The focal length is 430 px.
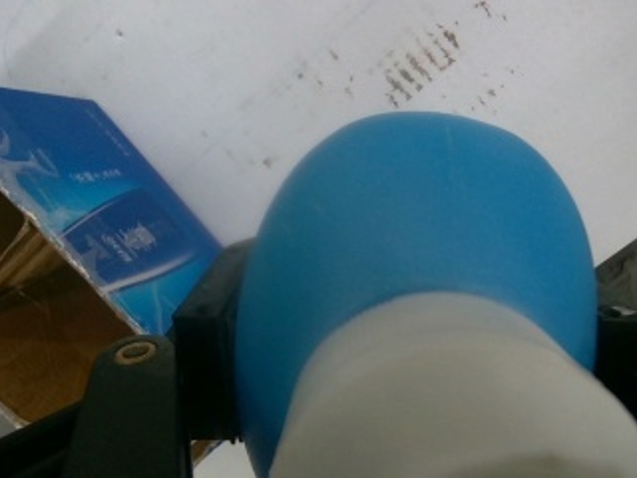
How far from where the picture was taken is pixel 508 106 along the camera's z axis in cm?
35.1

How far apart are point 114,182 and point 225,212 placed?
0.100 meters

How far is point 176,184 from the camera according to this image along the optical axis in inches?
15.05

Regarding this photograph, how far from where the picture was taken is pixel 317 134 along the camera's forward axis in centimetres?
36.5

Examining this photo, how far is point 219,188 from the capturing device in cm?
38.1

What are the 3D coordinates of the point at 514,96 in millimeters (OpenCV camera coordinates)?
(163, -118, 349)

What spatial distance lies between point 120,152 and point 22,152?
100 mm

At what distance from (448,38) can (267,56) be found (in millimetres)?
147

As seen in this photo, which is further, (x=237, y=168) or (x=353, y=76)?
(x=237, y=168)

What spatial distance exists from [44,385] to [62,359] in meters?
0.024

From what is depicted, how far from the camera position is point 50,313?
0.316 metres

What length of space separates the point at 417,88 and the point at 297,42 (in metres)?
0.104

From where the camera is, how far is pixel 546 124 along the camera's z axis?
1.155ft

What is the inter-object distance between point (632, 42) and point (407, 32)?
0.182m

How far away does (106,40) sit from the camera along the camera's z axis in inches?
14.11

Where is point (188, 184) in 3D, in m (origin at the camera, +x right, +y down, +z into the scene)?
(-0.113, -0.048, 0.382)

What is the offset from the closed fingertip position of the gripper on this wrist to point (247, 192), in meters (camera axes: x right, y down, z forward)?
(-0.076, -0.048, 0.267)

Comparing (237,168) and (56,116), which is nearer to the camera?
(56,116)

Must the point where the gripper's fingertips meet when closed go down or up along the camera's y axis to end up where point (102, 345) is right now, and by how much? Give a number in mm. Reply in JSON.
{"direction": "down", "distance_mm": 73}

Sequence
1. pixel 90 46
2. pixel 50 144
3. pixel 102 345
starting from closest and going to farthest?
pixel 50 144, pixel 102 345, pixel 90 46

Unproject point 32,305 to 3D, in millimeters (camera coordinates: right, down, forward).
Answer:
(-198, 46, 309)

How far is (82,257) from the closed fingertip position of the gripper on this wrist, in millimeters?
181

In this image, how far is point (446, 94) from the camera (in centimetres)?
35.2

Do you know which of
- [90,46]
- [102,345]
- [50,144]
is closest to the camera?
[50,144]

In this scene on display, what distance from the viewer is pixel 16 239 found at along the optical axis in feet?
0.754

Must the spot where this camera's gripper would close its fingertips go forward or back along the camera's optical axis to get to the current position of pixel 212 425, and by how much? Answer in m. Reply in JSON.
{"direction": "back", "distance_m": 0.032}

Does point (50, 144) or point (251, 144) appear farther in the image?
point (251, 144)
